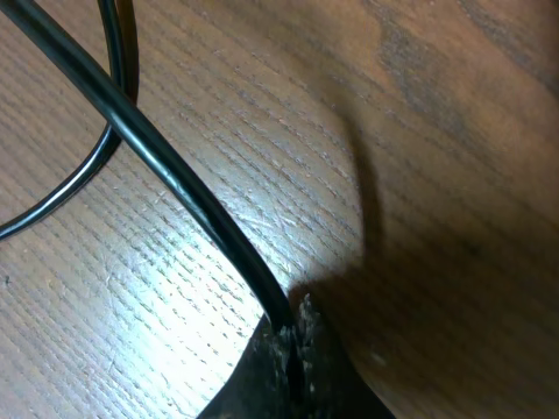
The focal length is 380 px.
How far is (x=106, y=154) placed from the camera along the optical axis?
0.109m

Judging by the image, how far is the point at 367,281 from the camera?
9.4 cm

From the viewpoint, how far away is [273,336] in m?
0.076

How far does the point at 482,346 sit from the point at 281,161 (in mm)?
66

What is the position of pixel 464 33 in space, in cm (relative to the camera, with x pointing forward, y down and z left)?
(8.4, -4.0, -4.2)

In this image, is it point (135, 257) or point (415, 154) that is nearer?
point (415, 154)

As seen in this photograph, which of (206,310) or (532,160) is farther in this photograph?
(206,310)

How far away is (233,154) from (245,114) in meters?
0.011

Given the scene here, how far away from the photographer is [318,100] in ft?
0.307

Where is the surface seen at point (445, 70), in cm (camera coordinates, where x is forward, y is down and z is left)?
(8.6, -3.2, -3.8)

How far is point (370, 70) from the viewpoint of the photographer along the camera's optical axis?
0.294 feet

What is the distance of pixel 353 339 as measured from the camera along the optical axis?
0.317 feet

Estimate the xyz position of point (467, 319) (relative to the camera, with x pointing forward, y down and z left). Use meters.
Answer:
(0.089, 0.026, -0.045)

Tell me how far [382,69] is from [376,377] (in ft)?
0.252

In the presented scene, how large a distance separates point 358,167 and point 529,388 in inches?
2.59

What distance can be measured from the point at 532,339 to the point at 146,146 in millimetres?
94

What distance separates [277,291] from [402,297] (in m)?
0.034

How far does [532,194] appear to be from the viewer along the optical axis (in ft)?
0.274

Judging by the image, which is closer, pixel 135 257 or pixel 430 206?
pixel 430 206

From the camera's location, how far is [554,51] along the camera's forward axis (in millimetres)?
80

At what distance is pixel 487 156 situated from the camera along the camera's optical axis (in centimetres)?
8.5
